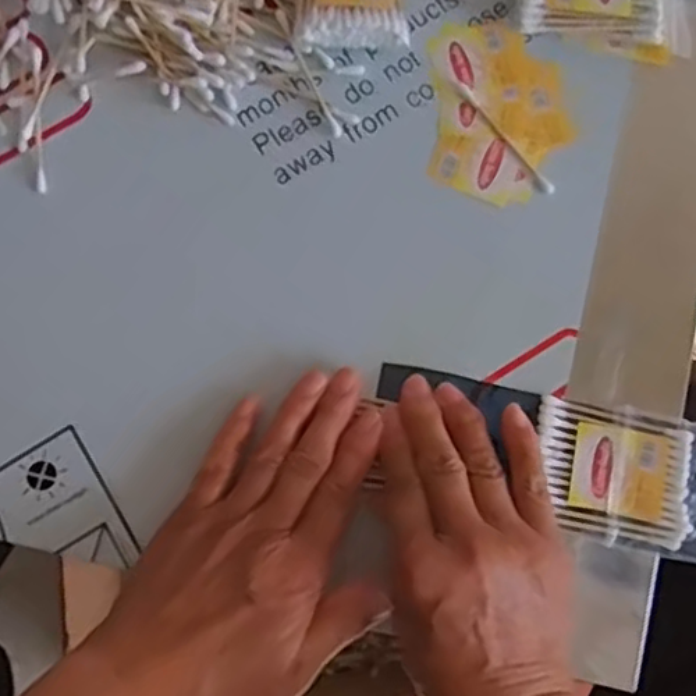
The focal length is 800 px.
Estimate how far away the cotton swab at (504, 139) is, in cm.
41.0
